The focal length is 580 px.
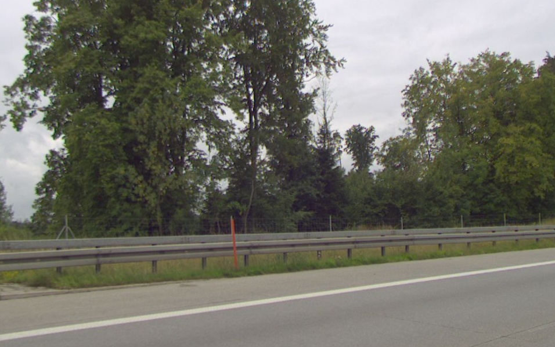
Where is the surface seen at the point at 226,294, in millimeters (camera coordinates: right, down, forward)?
(-875, 1994, 9727)

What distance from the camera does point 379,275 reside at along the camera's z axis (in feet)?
41.8

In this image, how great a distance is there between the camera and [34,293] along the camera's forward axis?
961 centimetres

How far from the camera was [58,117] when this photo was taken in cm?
3714

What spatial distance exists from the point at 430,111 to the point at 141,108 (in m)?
36.7

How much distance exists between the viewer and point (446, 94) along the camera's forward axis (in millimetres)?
60953

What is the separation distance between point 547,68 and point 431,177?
72.0 feet

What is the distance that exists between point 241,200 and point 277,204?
3295mm

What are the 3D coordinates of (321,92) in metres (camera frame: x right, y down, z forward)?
(4.48, -7.86, 59.12)

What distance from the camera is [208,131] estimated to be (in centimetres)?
3496

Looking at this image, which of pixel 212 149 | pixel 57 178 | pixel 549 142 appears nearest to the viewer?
pixel 212 149

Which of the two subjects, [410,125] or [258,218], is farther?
[410,125]

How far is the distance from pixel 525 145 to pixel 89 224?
48.8m

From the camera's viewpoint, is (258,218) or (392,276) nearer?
(392,276)

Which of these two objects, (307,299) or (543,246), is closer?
(307,299)

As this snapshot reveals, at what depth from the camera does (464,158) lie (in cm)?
5738

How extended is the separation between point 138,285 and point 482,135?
183 feet

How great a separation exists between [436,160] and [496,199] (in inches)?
336

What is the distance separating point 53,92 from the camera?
3945 centimetres

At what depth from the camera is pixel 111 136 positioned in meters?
31.4

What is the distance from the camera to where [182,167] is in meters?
32.5

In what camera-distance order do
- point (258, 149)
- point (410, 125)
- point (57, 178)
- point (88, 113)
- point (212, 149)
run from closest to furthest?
point (88, 113), point (212, 149), point (57, 178), point (258, 149), point (410, 125)

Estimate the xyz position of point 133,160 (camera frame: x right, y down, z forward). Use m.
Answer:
(-8.92, -0.80, 35.44)
